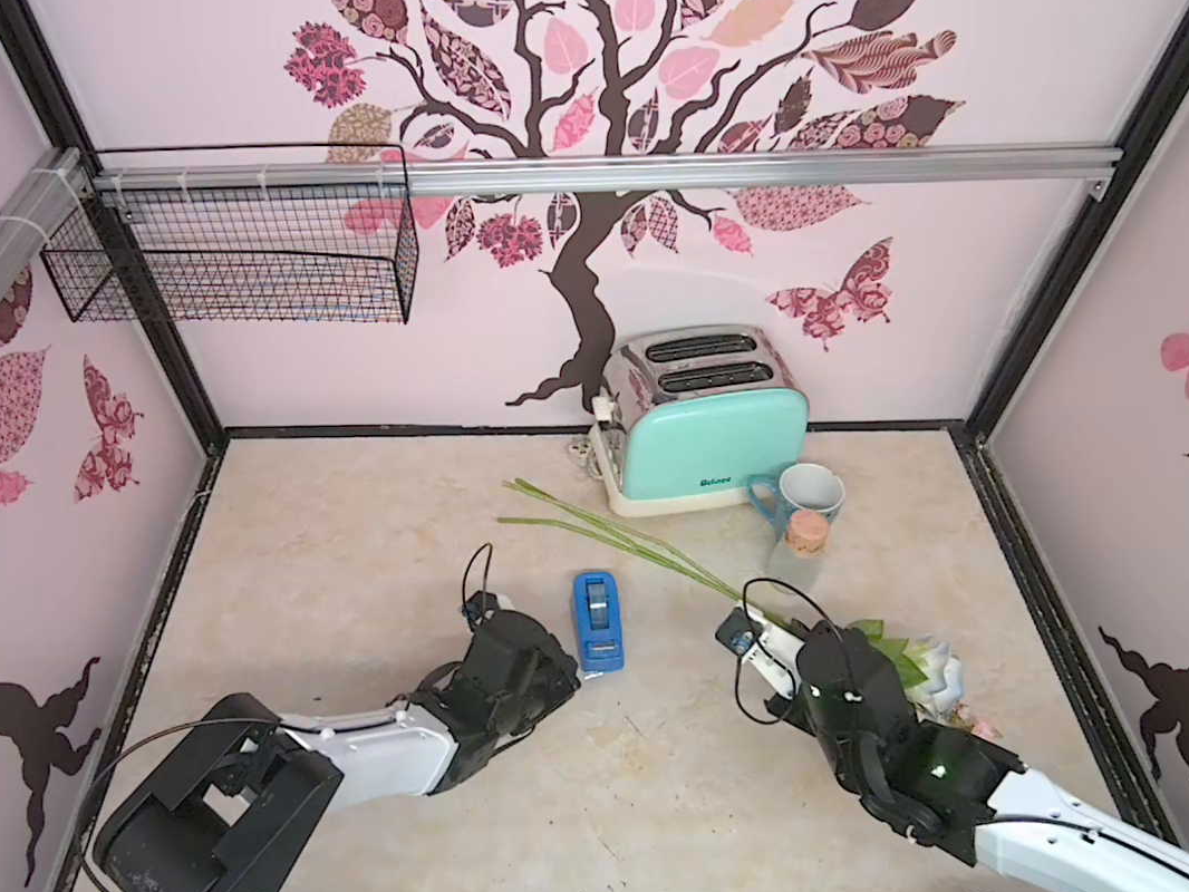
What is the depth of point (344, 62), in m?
0.862
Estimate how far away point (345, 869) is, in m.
0.844
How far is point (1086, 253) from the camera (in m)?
1.014
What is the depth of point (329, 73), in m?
0.871
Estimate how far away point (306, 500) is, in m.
1.161
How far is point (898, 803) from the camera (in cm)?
58.2
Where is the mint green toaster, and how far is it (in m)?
(686, 416), 1.004 m
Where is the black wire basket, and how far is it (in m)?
(206, 239), 0.963 m
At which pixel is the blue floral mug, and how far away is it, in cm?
(814, 486), 105.8 cm
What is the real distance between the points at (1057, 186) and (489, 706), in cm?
93.4
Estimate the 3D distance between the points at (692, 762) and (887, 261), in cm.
70.6
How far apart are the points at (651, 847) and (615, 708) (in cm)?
15.8
